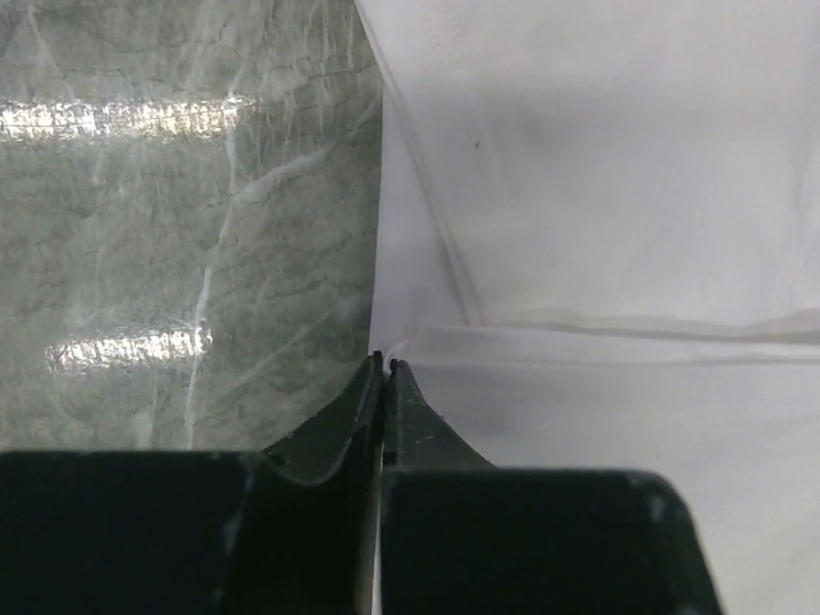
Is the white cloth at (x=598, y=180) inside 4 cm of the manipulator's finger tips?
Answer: no
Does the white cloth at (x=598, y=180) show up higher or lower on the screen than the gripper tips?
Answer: higher
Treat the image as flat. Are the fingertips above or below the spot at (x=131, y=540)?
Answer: above
